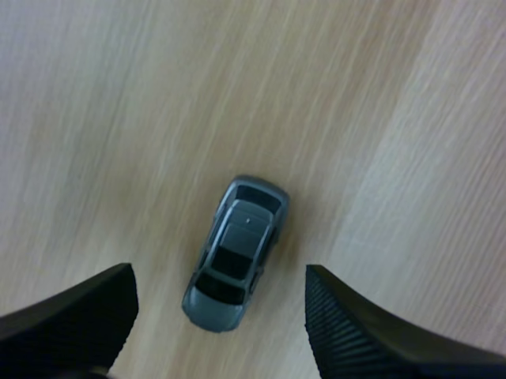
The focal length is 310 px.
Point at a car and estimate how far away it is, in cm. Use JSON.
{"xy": [250, 216], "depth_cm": 11.9}
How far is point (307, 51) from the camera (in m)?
0.12
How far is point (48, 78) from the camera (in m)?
0.12
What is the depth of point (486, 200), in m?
0.14
